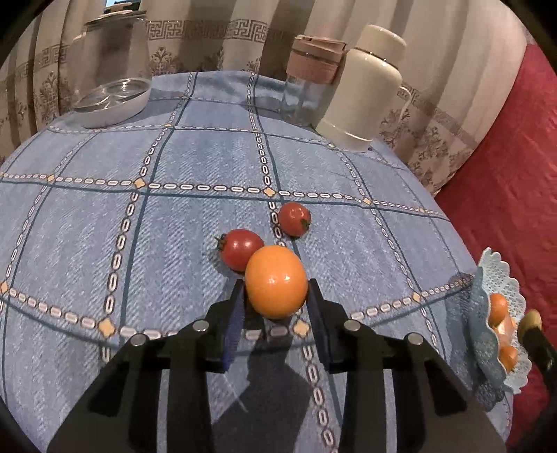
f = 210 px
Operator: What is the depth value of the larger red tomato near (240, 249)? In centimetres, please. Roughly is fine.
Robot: 13cm
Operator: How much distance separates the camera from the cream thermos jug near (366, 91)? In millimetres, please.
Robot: 277mm
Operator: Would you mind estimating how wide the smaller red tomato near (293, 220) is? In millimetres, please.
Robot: 29mm
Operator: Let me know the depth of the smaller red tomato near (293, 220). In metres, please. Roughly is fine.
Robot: 0.17m
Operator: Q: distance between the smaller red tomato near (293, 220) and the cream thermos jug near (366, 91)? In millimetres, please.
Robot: 281mm
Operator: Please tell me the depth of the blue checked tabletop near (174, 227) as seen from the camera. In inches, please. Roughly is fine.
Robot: 6in
